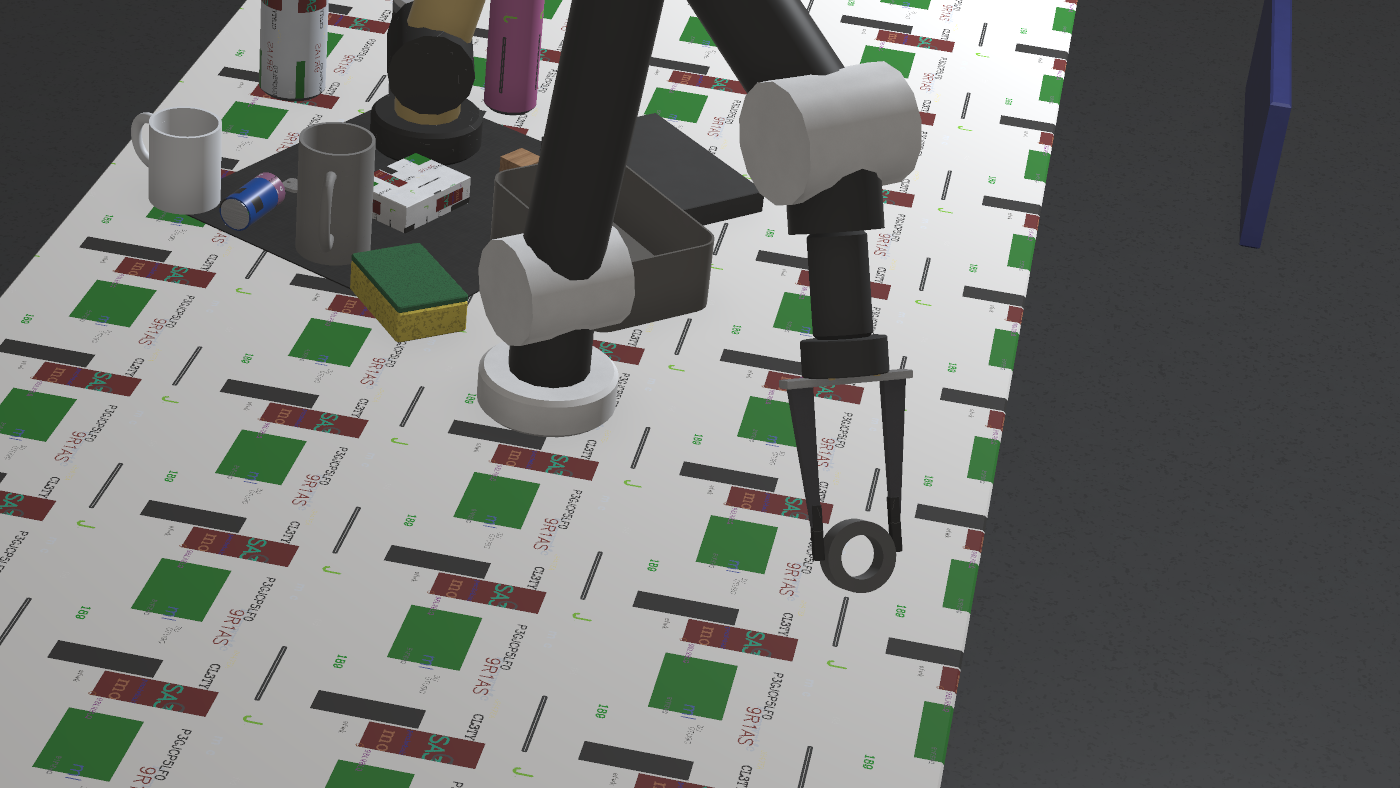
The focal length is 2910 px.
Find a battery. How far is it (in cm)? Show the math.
Pixel: (252, 201)
Endpoints: (224, 221), (280, 181)
Span in pixels = √((280 − 224)² + (221 − 181)²) = 69 px
True span ≈ 6.6 cm
Depth = focal length × true span ÷ span in pixels = 2910 × 6.6 ÷ 69 = 278.3 cm
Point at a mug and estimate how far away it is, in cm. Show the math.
Pixel: (181, 158)
Endpoints: (176, 107), (176, 213)
Span in pixels = 213 − 107 = 106 px
True span ≈ 10.1 cm
Depth = focal length × true span ÷ span in pixels = 2910 × 10.1 ÷ 106 = 277.3 cm
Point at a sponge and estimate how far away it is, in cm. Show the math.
Pixel: (408, 292)
Endpoints: (360, 300), (457, 284)
Span in pixels = √((457 − 360)² + (300 − 284)²) = 98 px
True span ≈ 8.7 cm
Depth = focal length × true span ÷ span in pixels = 2910 × 8.7 ÷ 98 = 258.3 cm
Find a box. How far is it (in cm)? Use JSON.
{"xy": [417, 192], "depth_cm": 268.2}
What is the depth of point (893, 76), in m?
2.056
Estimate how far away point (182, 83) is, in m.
2.897
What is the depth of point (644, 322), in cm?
256.9
